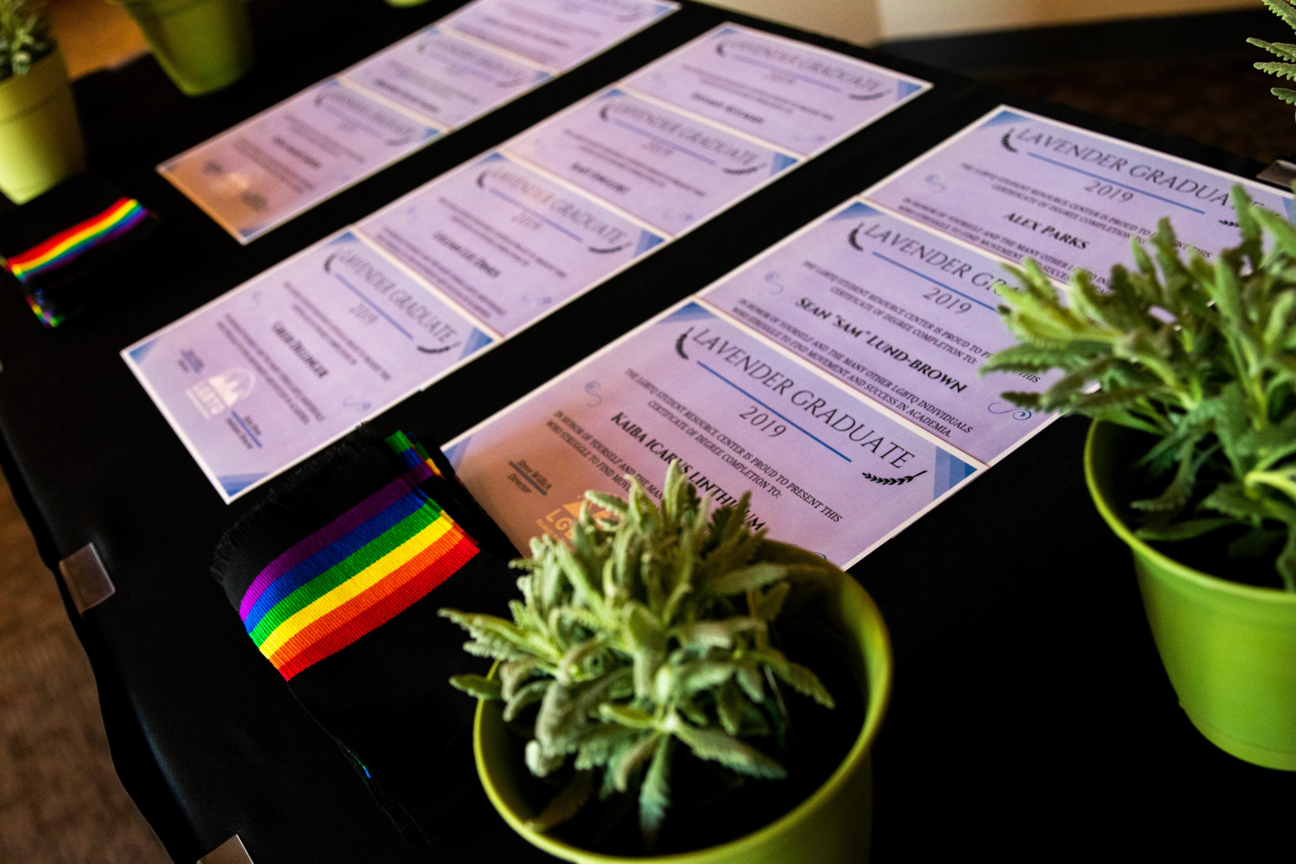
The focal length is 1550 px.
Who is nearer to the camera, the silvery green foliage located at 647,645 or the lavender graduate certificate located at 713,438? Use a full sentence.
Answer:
In the comparison between the silvery green foliage located at 647,645 and the lavender graduate certificate located at 713,438, the closer to the camera is the silvery green foliage.
